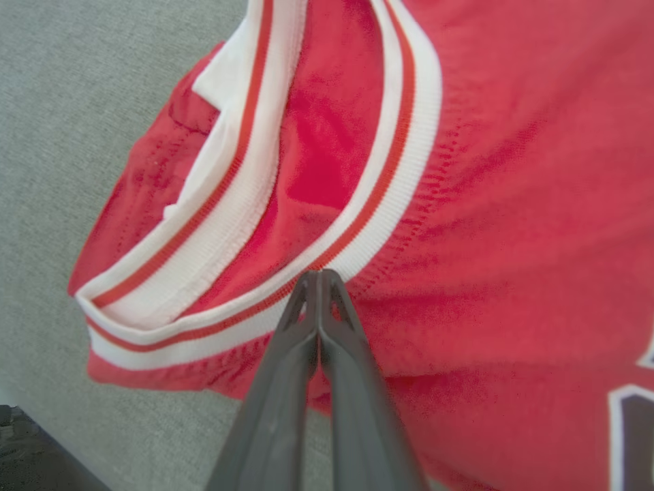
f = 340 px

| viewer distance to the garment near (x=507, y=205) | 10.7cm |
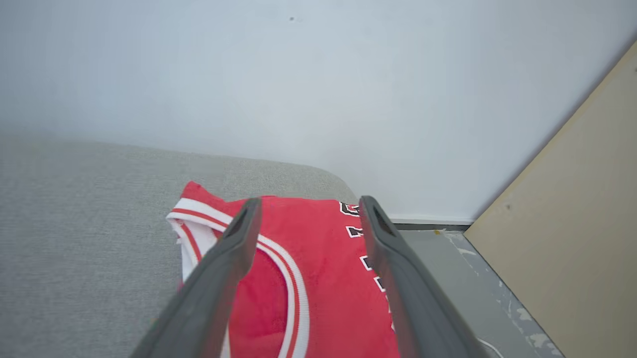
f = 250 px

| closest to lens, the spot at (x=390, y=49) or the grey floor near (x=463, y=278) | the spot at (x=390, y=49) |
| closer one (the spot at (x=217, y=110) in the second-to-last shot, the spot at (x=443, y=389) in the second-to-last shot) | the spot at (x=443, y=389) in the second-to-last shot |
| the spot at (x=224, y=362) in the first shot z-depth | 11.1cm |
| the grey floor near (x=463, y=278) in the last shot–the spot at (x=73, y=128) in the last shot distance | 122.4cm |
